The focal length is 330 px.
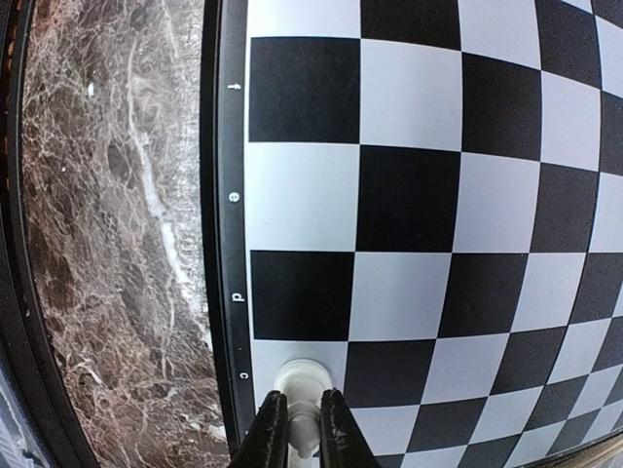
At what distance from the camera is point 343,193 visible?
9.4 centimetres

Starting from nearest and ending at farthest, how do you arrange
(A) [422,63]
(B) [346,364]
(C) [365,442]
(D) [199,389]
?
(C) [365,442] < (A) [422,63] < (B) [346,364] < (D) [199,389]

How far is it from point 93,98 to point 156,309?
0.09 metres

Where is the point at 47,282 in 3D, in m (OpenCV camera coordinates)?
(-0.118, 0.022, 0.123)

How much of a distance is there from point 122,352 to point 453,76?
0.550 ft

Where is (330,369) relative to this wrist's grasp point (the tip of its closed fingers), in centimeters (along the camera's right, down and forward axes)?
(0.9, -0.5, 1.6)

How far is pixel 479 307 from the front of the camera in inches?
4.05

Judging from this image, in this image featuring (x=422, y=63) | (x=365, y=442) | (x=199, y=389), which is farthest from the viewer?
(x=199, y=389)

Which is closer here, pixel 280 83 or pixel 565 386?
pixel 280 83

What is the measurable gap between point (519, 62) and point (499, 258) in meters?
0.07

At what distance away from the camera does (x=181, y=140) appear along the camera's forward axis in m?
0.11

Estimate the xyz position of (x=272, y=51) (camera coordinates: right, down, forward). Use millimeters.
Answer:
(-9, -52, 85)

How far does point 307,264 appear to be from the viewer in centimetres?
10.0

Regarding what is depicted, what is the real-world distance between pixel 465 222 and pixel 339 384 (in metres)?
0.07

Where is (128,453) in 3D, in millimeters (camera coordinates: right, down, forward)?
(-103, 129, 149)

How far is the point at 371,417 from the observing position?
0.12 m

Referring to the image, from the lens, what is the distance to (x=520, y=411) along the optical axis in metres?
0.12

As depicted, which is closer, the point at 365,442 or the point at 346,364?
the point at 365,442

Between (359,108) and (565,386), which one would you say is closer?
(359,108)

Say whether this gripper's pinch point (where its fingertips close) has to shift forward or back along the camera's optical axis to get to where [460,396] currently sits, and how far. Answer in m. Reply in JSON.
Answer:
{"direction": "forward", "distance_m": 0.019}

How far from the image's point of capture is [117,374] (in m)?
0.13

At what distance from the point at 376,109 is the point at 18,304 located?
0.19 metres

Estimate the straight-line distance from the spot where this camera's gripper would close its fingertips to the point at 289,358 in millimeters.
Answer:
19

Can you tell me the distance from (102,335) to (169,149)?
0.09 metres

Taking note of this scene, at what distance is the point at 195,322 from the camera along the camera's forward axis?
125 millimetres

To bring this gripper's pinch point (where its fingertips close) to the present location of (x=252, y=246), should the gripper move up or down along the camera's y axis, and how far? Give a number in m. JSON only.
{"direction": "up", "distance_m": 0.048}

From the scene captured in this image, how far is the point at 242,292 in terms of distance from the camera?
0.10 meters
